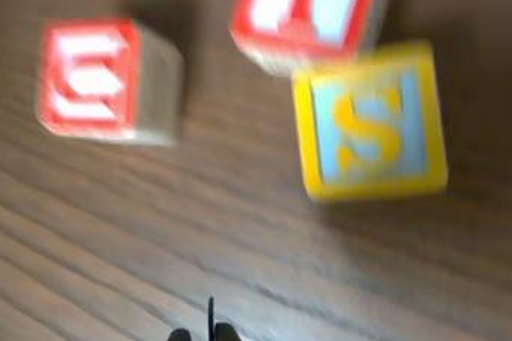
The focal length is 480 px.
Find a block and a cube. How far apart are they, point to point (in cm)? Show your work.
Block: at (365, 100), depth: about 10.7 cm
Cube: at (110, 73), depth: about 13.3 cm
Offset in the image plane: about 6.2 cm
Depth offset = 13.3 - 10.7 = 2.6 cm
Distance = sqrt(offset in the image plane^2 + depth offset^2) = sqrt(6.2^2 + 2.6^2) = 6.7 cm
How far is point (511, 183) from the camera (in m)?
0.122
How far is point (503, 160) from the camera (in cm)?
12.2
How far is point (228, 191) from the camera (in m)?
0.152
